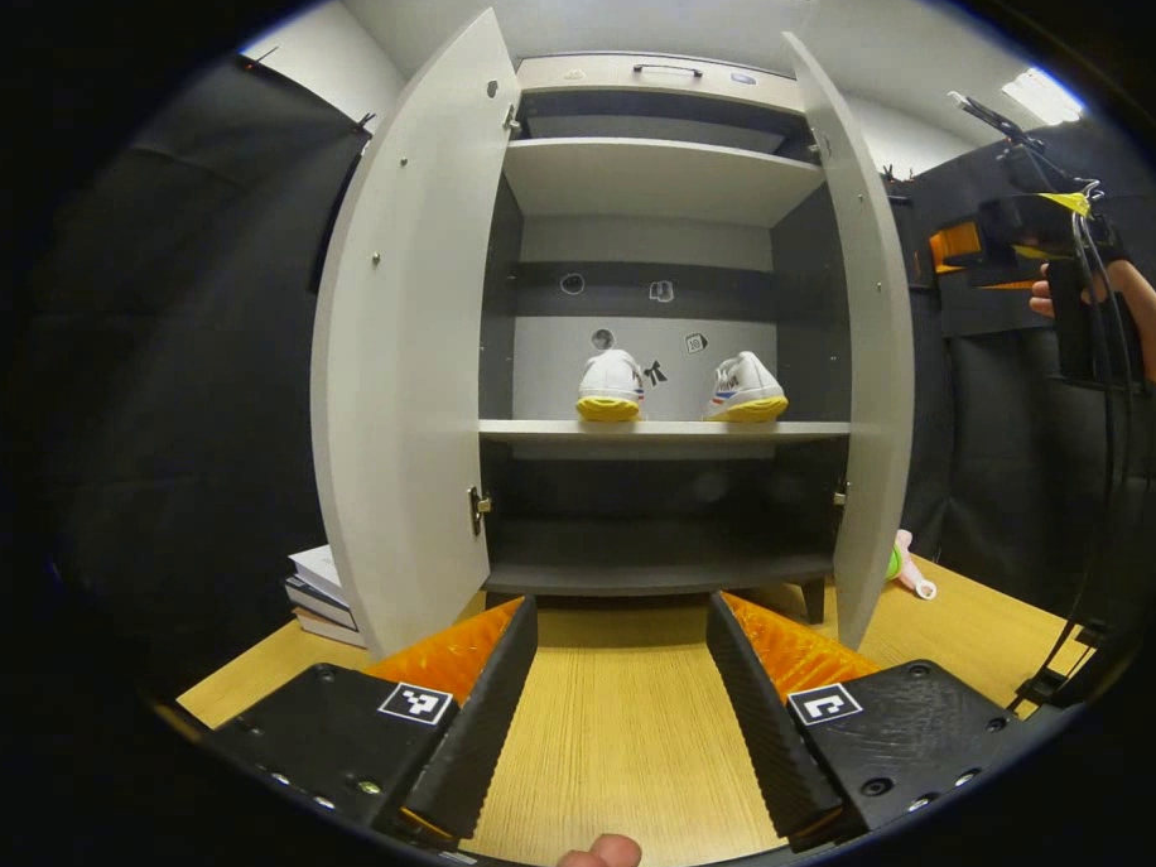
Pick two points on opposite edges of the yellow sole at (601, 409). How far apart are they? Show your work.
True size: about 6.4 cm
Edge pixels: (577, 409), (639, 409)
Apparent size = 639 - 577 = 62 px
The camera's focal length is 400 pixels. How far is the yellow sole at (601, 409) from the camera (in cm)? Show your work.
Distance = focal length * true size / apparent size = 400 * 6.4 / 62 = 41.3 cm
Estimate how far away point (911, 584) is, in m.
0.52
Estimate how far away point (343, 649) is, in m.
0.36
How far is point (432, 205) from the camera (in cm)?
27.1
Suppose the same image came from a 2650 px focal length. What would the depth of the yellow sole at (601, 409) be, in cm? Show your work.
Distance = focal length * true size / apparent size = 2650 * 6.4 / 62 = 273.5 cm
